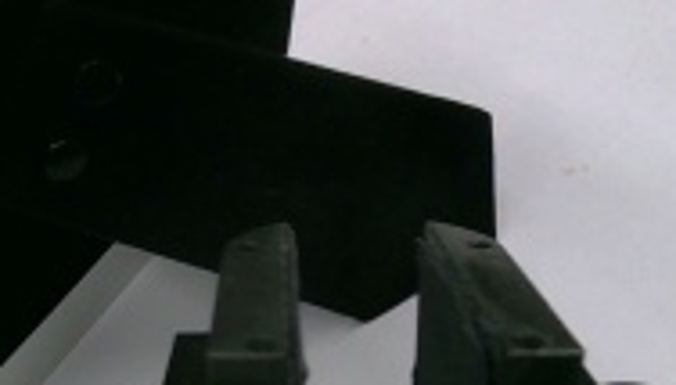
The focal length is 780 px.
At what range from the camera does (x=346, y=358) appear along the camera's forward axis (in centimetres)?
20.9

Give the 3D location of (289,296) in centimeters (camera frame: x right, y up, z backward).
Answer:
(-0.6, -1.2, -8.7)

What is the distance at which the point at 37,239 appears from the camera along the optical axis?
0.540 feet

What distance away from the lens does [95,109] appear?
142 mm

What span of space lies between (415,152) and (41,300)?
96mm

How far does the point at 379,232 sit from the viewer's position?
196mm

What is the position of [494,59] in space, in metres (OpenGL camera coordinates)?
(0.054, 0.046, -0.280)

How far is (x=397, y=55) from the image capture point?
28.3cm

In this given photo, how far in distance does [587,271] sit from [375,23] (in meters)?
0.124

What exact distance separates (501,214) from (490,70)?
0.205 feet

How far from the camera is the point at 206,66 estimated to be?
0.151m

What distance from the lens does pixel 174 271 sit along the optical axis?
228 millimetres

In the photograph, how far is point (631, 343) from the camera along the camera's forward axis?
21.0 centimetres

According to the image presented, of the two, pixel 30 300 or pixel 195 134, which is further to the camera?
pixel 30 300

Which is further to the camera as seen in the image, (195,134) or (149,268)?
(149,268)

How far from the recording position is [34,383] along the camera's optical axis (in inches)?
7.91

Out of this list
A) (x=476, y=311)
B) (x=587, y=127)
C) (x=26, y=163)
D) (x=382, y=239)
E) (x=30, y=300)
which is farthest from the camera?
(x=587, y=127)

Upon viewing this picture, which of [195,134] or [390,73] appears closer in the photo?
[195,134]

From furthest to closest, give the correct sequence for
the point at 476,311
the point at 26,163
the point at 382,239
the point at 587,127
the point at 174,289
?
the point at 587,127, the point at 174,289, the point at 382,239, the point at 26,163, the point at 476,311

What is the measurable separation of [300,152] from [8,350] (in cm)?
8.4

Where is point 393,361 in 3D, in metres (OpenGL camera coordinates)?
(0.015, -0.045, -0.208)

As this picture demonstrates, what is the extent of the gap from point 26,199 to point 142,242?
1.04 inches

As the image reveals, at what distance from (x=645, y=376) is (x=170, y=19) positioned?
0.147 m
